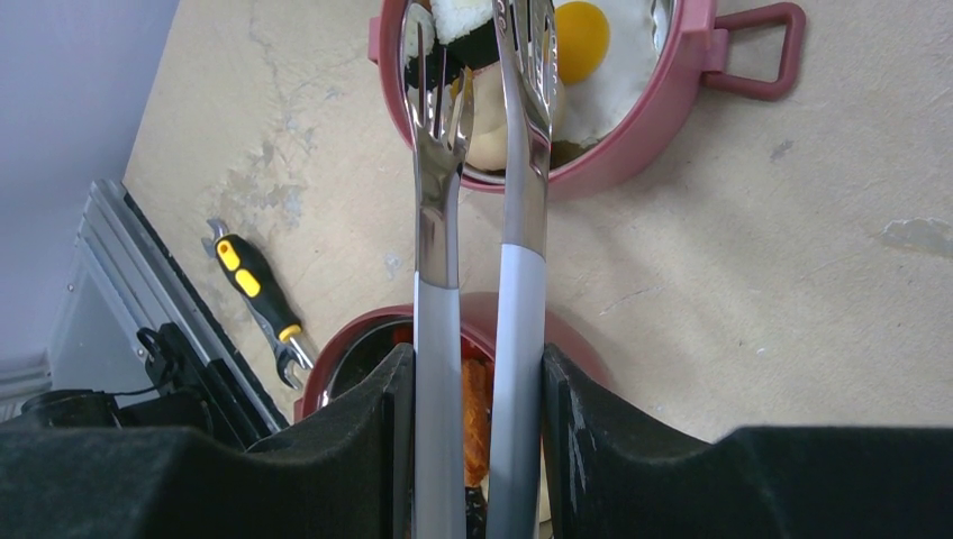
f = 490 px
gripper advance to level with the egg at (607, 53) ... 6.4 in.
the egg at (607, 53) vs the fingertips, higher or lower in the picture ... Higher.
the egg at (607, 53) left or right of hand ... Right.
